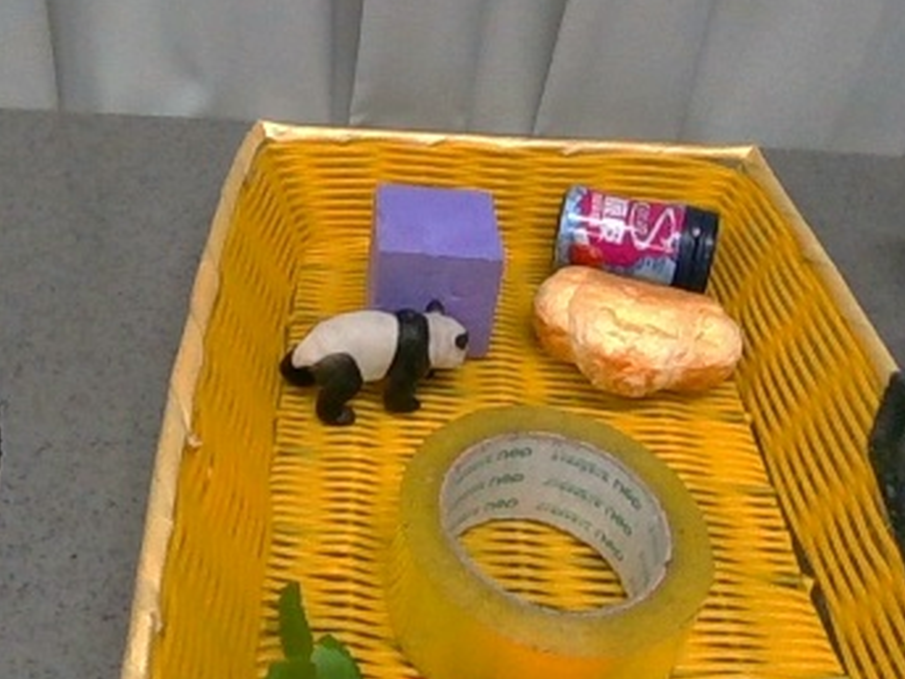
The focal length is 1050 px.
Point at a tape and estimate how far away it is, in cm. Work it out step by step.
Pixel: (582, 672)
Edges: (400, 508), (693, 618)
Size in pixels = √((693 - 400)² + (618 - 508)²) = 313 px
True size ≈ 10.3 cm
Distance from the camera = focal length × true size / size in pixels = 1050 × 10.3 / 313 = 34.6 cm
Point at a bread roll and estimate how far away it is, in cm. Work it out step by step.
Pixel: (640, 338)
Edges: (534, 315), (739, 362)
Size in pixels = √((739 - 534)² + (362 - 315)²) = 210 px
True size ≈ 9.5 cm
Distance from the camera = focal length × true size / size in pixels = 1050 × 9.5 / 210 = 47.5 cm
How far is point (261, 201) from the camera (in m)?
0.558
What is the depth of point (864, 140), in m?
0.725
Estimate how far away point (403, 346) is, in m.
0.467
